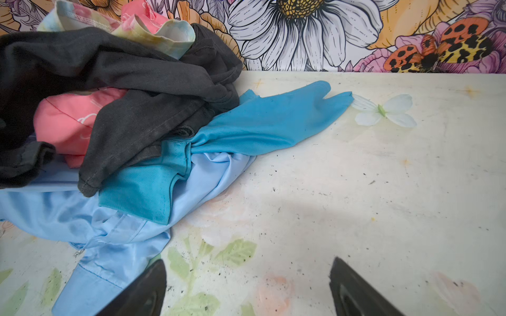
Gripper needs to face the teal garment at 273,122. What's the shift across and up/down?
a. 0.042 m right; 0.022 m up
b. 0.042 m left; 0.022 m up
c. 0.042 m right; 0.022 m down
d. 0.042 m left; 0.022 m down
Answer:
a
Robot, is the cloth at 122,240 under 0.1 m from your finger tips?
a. No
b. Yes
Answer:
a
Vertical offset of the black garment at 50,64 w.r.t. gripper axis, end-effector frame.
a. 0.095 m down
b. 0.095 m up
Answer:
b
Robot self-check: advance 0.11 m in gripper direction; still short of the black garment at 50,64?
a. No
b. Yes
Answer:
b
Project the fingertip-to-teal garment at 273,122 vector onto the approach axis: how long is it?
a. 0.213 m
b. 0.103 m
c. 0.440 m
d. 0.910 m
Answer:
a
How far is the black garment at 50,64 displaced sideways from the gripper fingers?
a. 0.213 m left
b. 0.213 m right
Answer:
a
